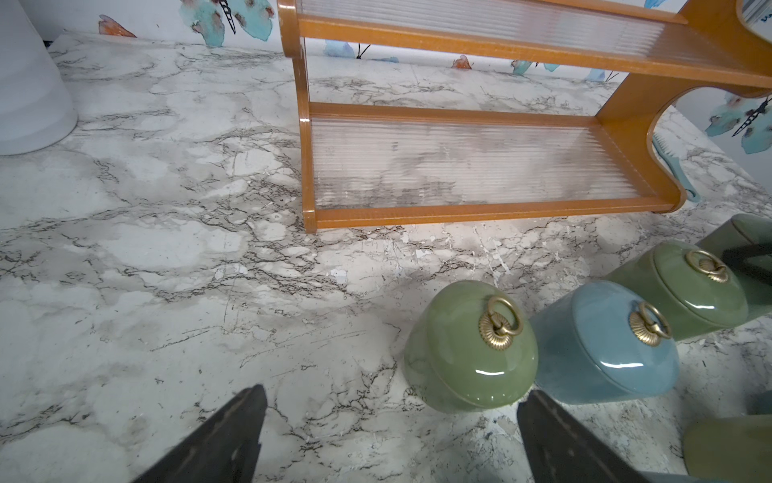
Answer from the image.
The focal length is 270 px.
(1) Need the vertical delta between the gripper's pointing axis and the bottom tier at pixel 405,165 in tool coordinates. Use cm. Answer in JSON. Count down as positive.
Solution: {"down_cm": -1.7}
(2) For the fingertips, which is closer: the green jar at pixel 470,351 or the blue jar at pixel 604,339? Answer in JSON.
Solution: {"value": "green jar"}
(3) How far is the bottom tier at pixel 405,165 laterally from where the fingertips are, in cm? Answer in JSON. Use signs: + is right.
Solution: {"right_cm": 2.1}
(4) Report the distance the bottom tier at pixel 405,165 lies ahead of the fingertips along the gripper's heading. Use cm. Answer in JSON.
Solution: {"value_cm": 29.4}
